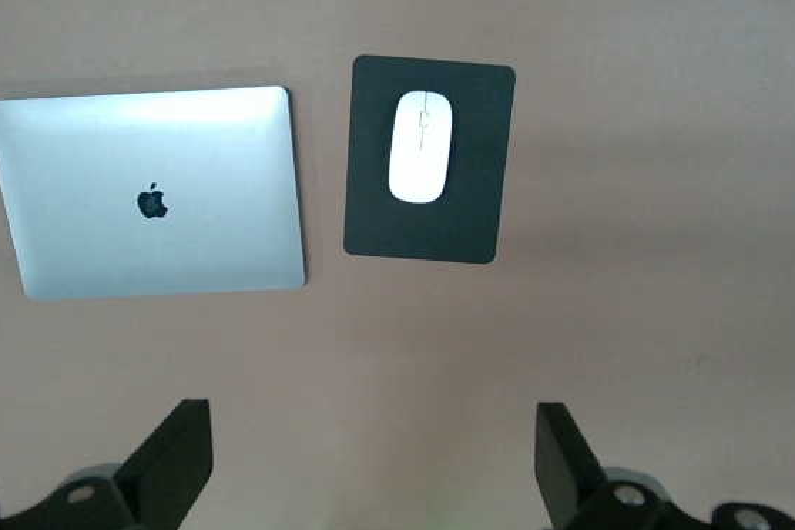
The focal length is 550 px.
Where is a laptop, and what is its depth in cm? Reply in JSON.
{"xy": [161, 193], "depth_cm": 57.2}
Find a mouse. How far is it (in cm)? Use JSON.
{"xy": [423, 118], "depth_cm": 54.6}
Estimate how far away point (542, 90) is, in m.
0.565
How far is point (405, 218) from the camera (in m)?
0.592
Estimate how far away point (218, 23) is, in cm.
54.1
